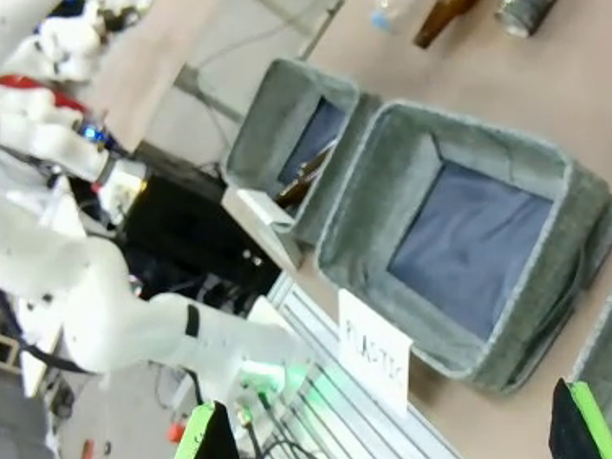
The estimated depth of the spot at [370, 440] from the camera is 81.7cm.
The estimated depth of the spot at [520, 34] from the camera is 70.2cm.
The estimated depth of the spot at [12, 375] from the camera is 431.5cm.
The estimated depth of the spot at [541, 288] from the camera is 47.9cm.
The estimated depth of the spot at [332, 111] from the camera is 96.2cm.
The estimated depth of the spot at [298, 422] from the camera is 94.9cm.
